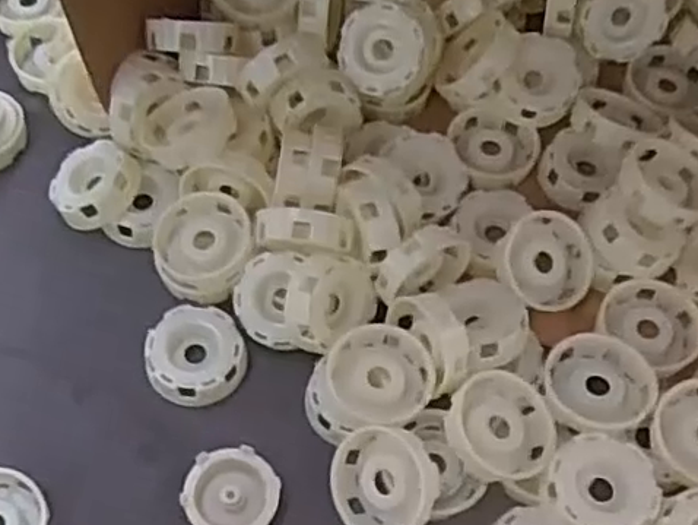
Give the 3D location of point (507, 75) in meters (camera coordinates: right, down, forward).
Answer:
(0.113, -0.133, 0.655)

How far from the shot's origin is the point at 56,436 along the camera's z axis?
565 mm

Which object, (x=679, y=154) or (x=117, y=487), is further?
(x=679, y=154)

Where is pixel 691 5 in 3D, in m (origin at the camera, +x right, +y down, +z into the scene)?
(0.252, -0.189, 0.687)

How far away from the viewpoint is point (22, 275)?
630mm

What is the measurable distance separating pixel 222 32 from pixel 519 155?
0.236 meters

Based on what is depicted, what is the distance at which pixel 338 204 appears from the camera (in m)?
0.606

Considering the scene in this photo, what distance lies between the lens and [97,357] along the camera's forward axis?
0.588 m

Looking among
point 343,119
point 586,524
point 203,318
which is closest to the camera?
point 586,524

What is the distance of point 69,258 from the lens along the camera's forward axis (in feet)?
2.080

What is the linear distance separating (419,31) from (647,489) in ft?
1.106

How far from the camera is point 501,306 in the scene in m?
0.593

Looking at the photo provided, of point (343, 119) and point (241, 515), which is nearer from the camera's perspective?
point (241, 515)

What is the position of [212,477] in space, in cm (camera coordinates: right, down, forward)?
(-8.4, 13.2, 53.2)

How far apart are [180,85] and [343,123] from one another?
121mm

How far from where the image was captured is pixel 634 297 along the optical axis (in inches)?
24.29

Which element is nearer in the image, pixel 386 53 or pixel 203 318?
pixel 203 318

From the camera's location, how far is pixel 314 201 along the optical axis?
600 mm

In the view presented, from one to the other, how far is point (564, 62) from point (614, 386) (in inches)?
9.95

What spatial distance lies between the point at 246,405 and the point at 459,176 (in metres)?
0.225

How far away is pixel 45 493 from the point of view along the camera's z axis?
0.534 meters

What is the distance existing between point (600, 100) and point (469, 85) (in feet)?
0.353

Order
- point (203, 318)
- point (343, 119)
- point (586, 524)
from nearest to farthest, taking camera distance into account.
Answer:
point (586, 524), point (203, 318), point (343, 119)
